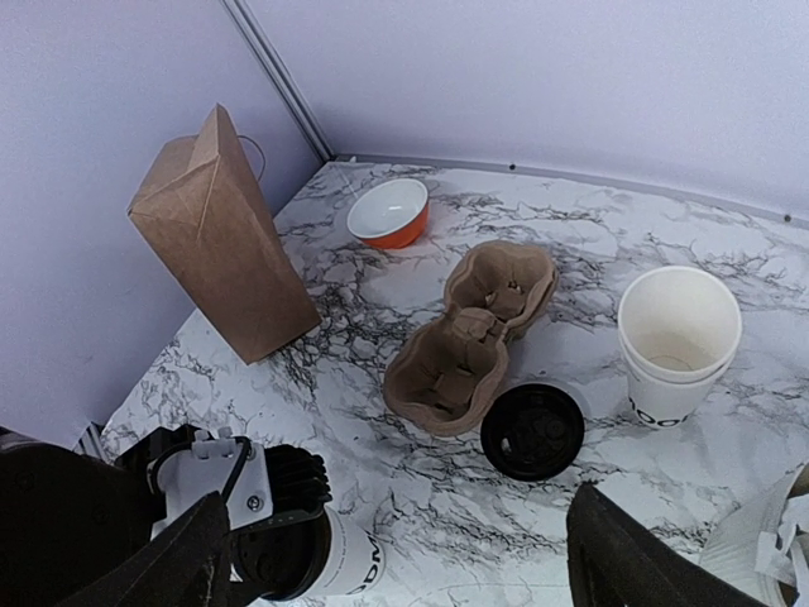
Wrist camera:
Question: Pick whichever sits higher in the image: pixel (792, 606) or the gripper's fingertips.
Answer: the gripper's fingertips

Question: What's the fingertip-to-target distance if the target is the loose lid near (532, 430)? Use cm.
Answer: approx. 30.4 cm

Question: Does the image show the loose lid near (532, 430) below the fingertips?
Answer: no

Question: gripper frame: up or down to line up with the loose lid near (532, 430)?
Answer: down

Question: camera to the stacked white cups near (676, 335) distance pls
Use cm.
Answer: approx. 28.9 cm

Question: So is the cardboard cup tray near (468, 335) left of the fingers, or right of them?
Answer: right

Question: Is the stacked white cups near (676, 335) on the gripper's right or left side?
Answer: right

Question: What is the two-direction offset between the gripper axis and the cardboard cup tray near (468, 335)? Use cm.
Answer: right by 6.8 cm, then down by 11.5 cm

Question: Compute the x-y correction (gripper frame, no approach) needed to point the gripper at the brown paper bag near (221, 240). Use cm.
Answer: left by 18.7 cm, then down by 5.1 cm

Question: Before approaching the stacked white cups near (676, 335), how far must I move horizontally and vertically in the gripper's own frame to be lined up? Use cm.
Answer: right by 21.9 cm, then down by 6.4 cm

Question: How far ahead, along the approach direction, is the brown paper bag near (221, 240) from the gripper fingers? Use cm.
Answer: approx. 37.2 cm

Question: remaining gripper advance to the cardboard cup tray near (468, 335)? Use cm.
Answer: approx. 27.9 cm

